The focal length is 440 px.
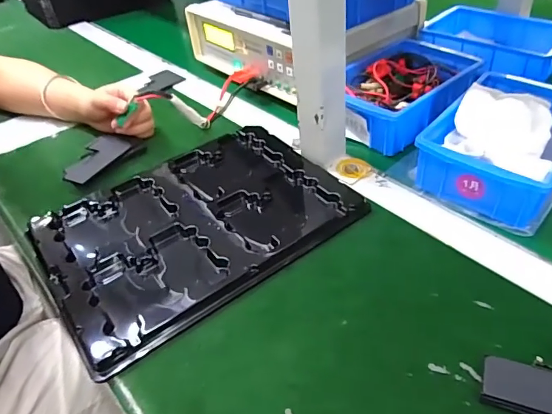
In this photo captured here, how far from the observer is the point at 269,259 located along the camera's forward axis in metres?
0.40

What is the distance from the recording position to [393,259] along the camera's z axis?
1.293 feet

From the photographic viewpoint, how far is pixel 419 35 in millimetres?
673

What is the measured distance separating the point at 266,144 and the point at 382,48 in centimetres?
24.6

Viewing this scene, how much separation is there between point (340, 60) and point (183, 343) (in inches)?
12.07

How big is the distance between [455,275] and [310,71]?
0.24m

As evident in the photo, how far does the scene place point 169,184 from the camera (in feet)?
1.61

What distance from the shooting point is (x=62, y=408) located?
57.9 cm

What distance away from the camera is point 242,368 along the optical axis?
13.21 inches

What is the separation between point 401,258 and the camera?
15.57 inches

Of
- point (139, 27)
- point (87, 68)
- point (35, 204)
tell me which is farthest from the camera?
point (139, 27)

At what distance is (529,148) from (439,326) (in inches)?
8.70

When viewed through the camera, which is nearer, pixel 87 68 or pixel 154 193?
pixel 154 193

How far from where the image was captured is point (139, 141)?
57.6cm

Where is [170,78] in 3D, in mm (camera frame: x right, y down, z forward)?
(-174, -214, 739)

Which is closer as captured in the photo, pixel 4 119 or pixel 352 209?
pixel 352 209

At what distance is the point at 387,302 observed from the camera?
0.36m

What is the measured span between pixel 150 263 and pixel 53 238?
0.11 metres

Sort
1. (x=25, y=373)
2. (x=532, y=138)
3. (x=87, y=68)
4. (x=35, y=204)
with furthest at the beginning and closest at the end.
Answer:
1. (x=87, y=68)
2. (x=25, y=373)
3. (x=35, y=204)
4. (x=532, y=138)

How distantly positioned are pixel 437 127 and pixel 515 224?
5.10 inches

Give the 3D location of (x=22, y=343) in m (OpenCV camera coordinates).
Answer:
(-0.338, 0.183, 0.611)

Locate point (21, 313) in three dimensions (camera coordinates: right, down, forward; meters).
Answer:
(-0.366, 0.154, 0.659)
